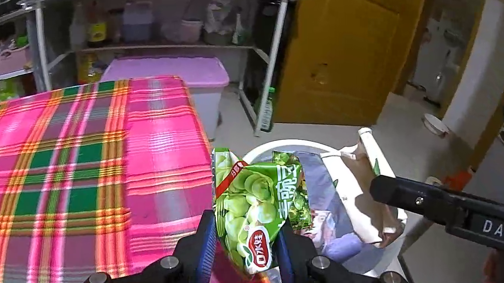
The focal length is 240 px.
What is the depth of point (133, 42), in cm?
100.9
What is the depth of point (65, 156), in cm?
24.1
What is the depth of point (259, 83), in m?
1.24
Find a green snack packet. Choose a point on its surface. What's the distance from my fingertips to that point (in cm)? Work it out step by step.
Where the fingertips would meet: at (246, 216), depth ≈ 13.1 cm
Green snack packet: at (254, 197), depth ≈ 11.0 cm
Forward = object depth - fingertip depth = 11.0 - 13.1 = -2.1 cm
Right of the fingertips ≈ 0.4 cm
Down from the fingertips ≈ -1.5 cm
Distance = √(forward² + right² + down²) = √((-2.1)² + 0.4² + (-1.5)²) = 2.6 cm
